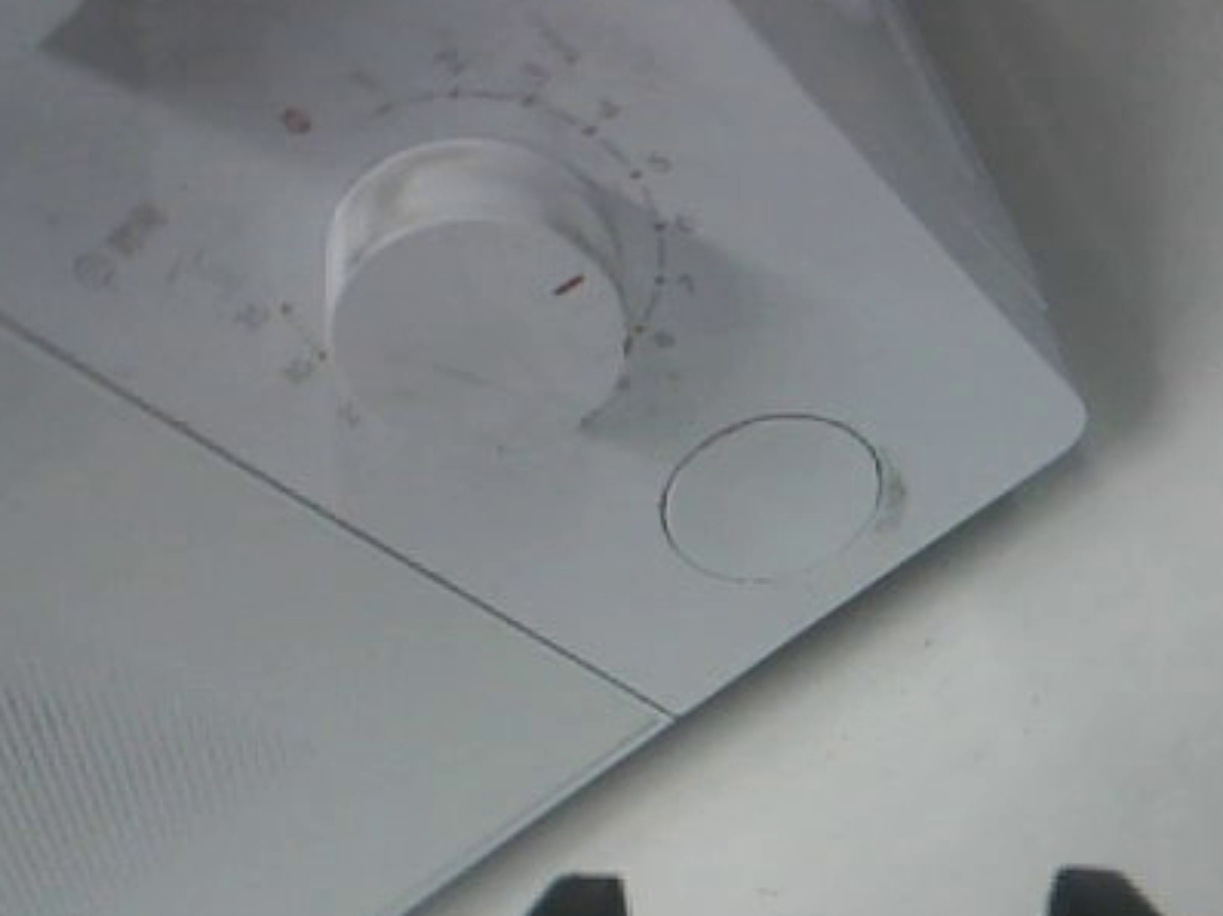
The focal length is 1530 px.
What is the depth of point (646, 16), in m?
0.182
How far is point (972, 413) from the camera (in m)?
0.240
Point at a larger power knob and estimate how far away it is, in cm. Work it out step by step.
Position in the image: (474, 272)
Edge pixels: (477, 142), (477, 441)
Apparent size = 441 - 142 = 299 px
True size ≈ 3.7 cm
Distance from the camera = focal length * true size / apparent size = 1530 * 3.7 / 299 = 18.9 cm
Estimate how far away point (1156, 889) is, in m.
0.222
